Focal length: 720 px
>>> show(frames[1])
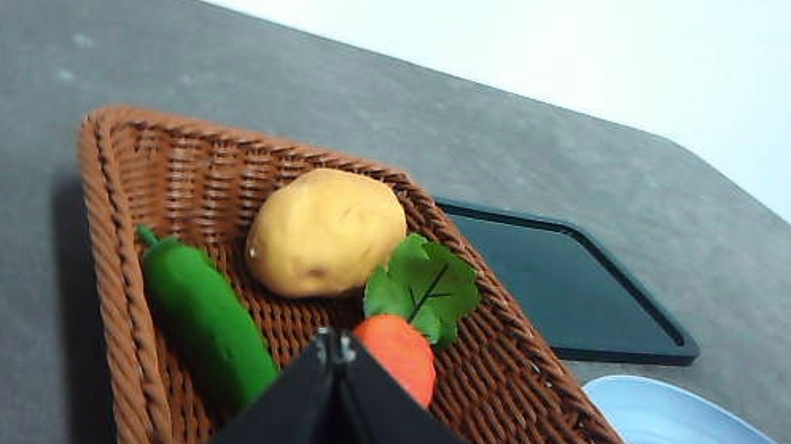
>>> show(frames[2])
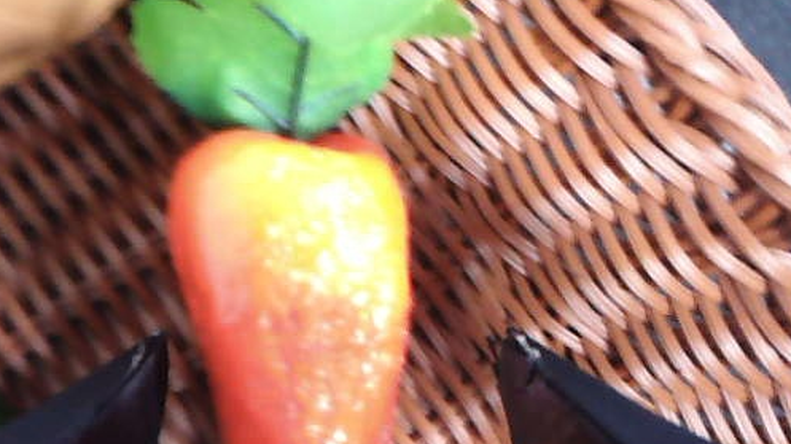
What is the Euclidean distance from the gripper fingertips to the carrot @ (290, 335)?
2.2 cm
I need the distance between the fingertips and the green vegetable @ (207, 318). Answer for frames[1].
15.7 cm
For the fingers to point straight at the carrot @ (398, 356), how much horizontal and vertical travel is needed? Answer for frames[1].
right 2.6 cm, then down 8.7 cm
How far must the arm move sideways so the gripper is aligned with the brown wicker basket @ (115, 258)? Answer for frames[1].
left 7.5 cm
